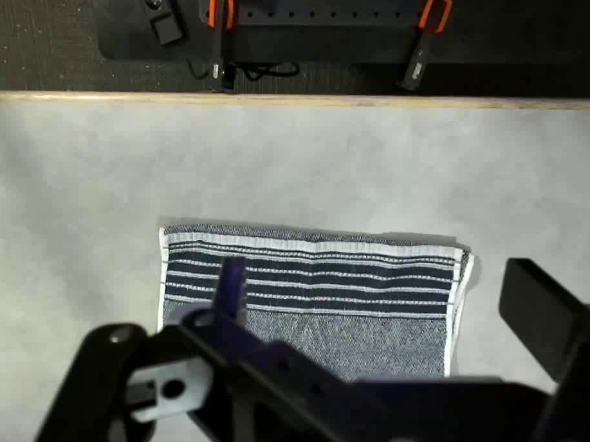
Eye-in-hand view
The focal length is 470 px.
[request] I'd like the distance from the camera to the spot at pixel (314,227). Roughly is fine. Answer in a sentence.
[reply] From the viewpoint of this photo, the spot at pixel (314,227) is 0.64 metres away.
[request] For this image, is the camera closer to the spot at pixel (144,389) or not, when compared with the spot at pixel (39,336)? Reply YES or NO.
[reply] YES.
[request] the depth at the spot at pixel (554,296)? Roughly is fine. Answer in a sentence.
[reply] The camera is separated from the spot at pixel (554,296) by 0.13 metres.
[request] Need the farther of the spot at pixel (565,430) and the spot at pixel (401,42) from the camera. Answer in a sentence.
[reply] Measured from the camera, the farther of the spot at pixel (565,430) and the spot at pixel (401,42) is the spot at pixel (401,42).
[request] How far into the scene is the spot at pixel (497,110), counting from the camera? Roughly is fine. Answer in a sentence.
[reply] Looking through the camera, the spot at pixel (497,110) is about 0.58 metres away.
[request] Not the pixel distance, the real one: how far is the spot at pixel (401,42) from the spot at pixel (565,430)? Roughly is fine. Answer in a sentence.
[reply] The vector from the spot at pixel (401,42) to the spot at pixel (565,430) has a length of 0.58 metres.
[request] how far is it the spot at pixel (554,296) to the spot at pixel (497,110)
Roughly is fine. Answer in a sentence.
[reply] The straight-line distance between the spot at pixel (554,296) and the spot at pixel (497,110) is 0.51 metres.
